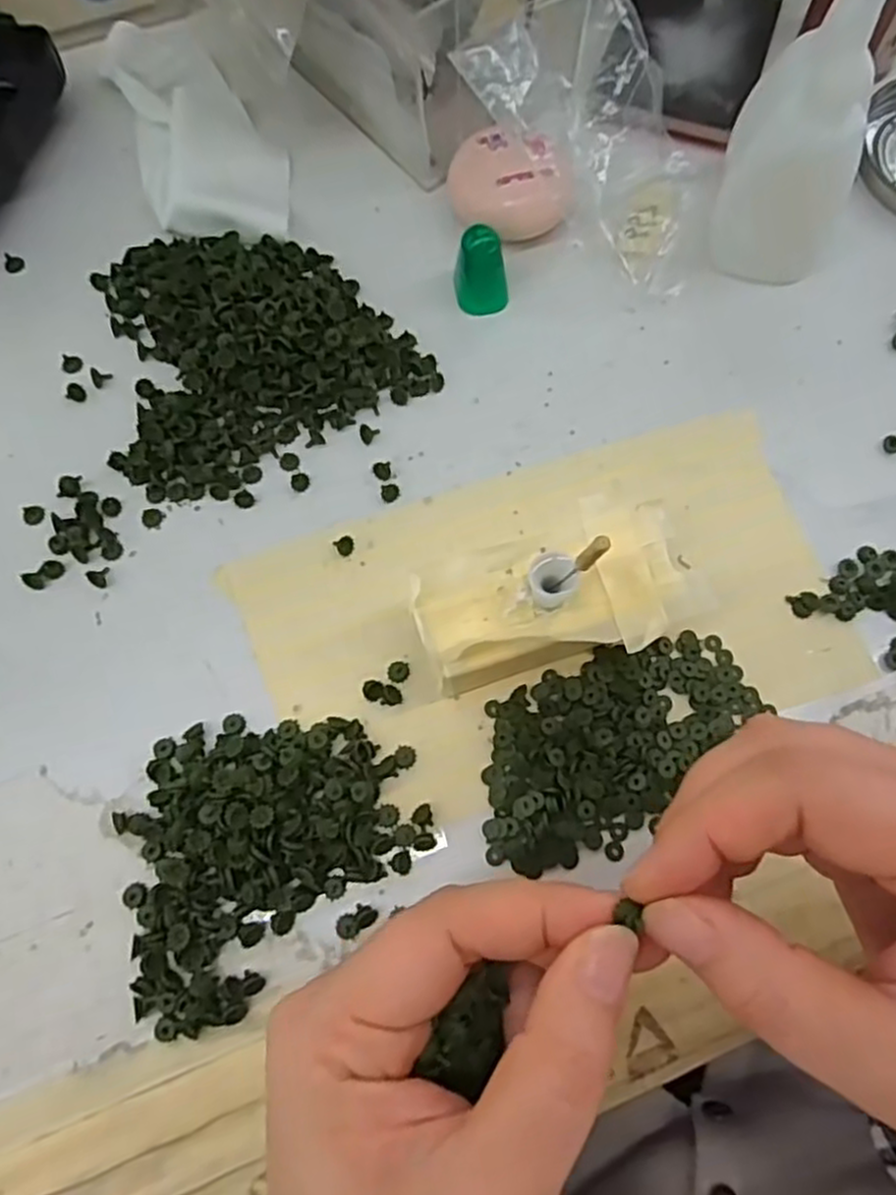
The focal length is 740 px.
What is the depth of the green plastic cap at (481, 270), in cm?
28.1
